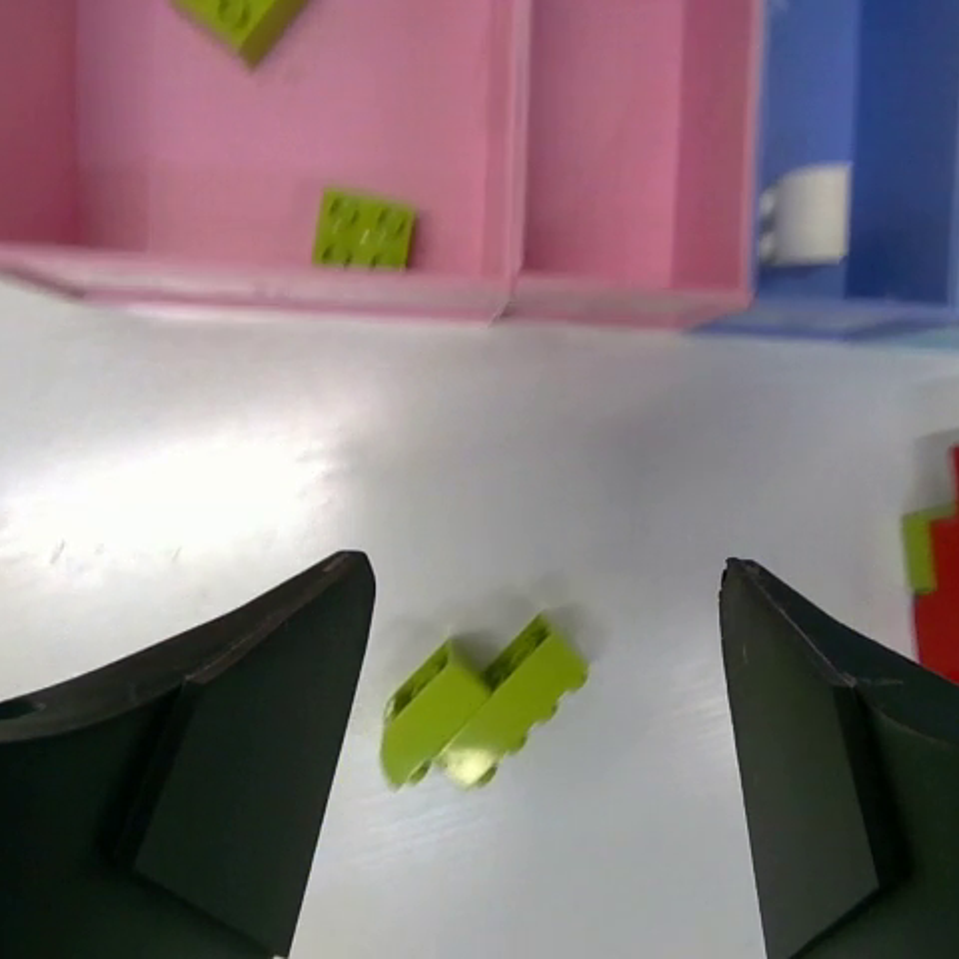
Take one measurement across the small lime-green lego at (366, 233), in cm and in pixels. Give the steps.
Actual size ≈ 3.1 cm
Edges: (319, 225), (412, 241)
Size in the image = √((412 - 319)² + (241 - 225)²) = 94 px
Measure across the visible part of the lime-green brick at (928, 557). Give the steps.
Actual size ≈ 3.5 cm
Edges: (928, 510), (928, 592)
Size in the image = 592 - 510 = 82 px
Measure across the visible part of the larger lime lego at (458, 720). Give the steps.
Actual size ≈ 7.9 cm
Edges: (394, 785), (552, 627)
Size in the image = √((552 - 394)² + (785 - 627)²) = 223 px
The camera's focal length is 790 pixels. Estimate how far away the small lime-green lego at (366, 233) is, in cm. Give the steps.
Depth = focal length × actual size / size in the image = 790 × 3.1 / 94 = 26.1 cm
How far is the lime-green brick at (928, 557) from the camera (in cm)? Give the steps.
Depth = focal length × actual size / size in the image = 790 × 3.5 / 82 = 33.7 cm
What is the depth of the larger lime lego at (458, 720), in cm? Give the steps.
Depth = focal length × actual size / size in the image = 790 × 7.9 / 223 = 28.0 cm
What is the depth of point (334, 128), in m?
0.284
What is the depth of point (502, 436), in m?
0.306
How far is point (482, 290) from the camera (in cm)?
23.0
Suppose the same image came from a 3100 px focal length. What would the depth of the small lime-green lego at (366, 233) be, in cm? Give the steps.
Depth = focal length × actual size / size in the image = 3100 × 3.1 / 94 = 102.2 cm
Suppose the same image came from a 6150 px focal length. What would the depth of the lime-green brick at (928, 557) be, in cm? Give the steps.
Depth = focal length × actual size / size in the image = 6150 × 3.5 / 82 = 262.5 cm
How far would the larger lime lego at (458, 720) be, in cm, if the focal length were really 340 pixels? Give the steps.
Depth = focal length × actual size / size in the image = 340 × 7.9 / 223 = 12.0 cm
